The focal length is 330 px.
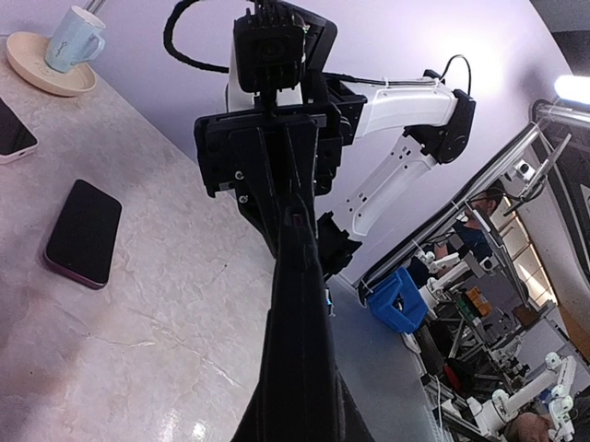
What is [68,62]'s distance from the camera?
1.421 ft

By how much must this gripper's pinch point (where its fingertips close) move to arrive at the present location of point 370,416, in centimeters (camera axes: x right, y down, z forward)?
(11.9, 26.7, 36.2)

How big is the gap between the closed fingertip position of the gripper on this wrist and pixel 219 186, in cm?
15.9

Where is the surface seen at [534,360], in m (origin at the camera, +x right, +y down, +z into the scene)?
(2.505, 1.461, 2.563)

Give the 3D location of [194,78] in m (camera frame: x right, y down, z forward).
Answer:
(-0.230, -0.326, 0.669)

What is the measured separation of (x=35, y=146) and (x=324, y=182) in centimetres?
34.0

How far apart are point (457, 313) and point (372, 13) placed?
12.857 ft

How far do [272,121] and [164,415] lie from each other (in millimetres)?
252

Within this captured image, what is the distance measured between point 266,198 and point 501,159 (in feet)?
2.62

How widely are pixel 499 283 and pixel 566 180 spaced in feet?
5.16

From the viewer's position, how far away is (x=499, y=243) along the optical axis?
0.66 m

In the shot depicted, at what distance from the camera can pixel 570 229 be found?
3411 millimetres

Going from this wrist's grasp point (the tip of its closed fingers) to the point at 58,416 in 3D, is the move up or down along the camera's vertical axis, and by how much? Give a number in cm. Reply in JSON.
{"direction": "down", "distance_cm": 8.7}

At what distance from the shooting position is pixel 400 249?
0.83 metres

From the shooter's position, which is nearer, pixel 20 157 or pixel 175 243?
pixel 20 157

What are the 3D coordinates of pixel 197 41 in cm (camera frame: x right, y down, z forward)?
(-22.0, -40.4, 63.2)

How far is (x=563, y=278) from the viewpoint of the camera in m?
4.11

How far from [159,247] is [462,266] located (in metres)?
1.31

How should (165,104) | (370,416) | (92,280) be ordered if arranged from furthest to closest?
(165,104) > (370,416) > (92,280)

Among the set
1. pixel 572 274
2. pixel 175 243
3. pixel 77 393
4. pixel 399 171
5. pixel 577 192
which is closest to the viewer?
pixel 77 393

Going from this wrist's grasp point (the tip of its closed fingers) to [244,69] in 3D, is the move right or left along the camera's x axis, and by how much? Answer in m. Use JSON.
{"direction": "left", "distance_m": 0.028}

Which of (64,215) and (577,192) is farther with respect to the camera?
(577,192)

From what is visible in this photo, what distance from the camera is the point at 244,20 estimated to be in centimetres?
13.6

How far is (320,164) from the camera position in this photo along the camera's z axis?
234 mm

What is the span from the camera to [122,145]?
1.575ft

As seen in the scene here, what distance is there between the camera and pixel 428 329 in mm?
3809
